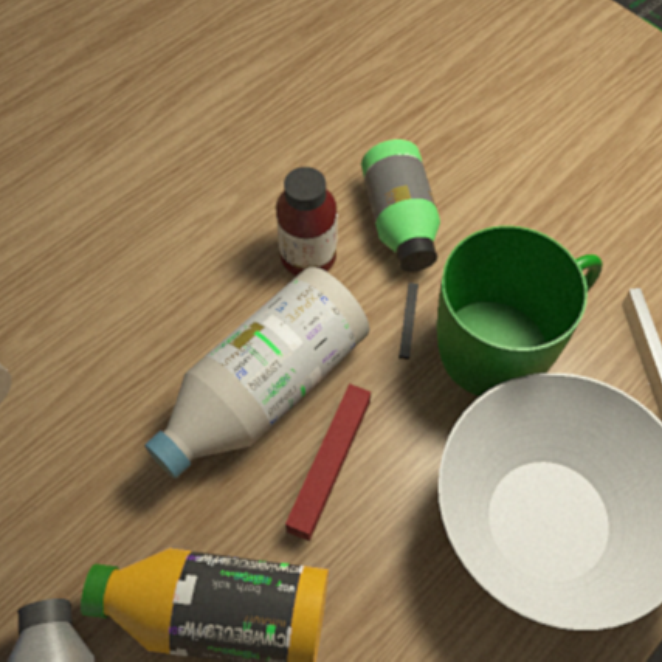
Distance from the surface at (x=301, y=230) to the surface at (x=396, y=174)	9.7 cm
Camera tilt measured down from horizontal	62 deg
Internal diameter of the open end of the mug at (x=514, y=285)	9.4 cm
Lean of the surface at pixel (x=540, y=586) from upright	37 deg
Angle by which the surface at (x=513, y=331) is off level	0 deg
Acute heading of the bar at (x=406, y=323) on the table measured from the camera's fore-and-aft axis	9 deg
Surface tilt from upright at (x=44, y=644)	59 deg
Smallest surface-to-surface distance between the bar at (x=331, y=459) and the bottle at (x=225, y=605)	2.5 cm
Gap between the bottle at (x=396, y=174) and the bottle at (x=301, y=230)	3.2 cm
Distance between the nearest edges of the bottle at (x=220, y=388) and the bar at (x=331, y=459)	1.5 cm
